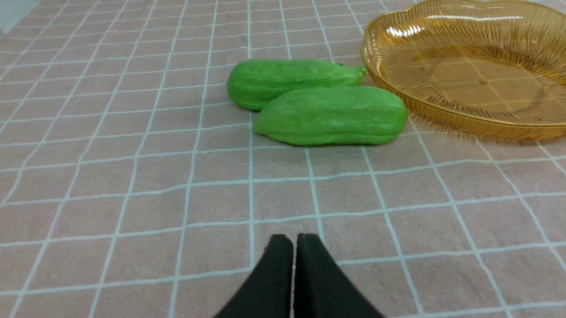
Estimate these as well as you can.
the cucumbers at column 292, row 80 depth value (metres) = 0.354
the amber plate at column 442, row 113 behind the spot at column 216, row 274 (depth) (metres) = 0.066
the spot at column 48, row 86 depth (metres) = 0.426
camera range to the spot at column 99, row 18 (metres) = 0.551
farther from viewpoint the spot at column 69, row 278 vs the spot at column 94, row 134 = spot at column 94, row 134
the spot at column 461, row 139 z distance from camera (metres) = 0.333
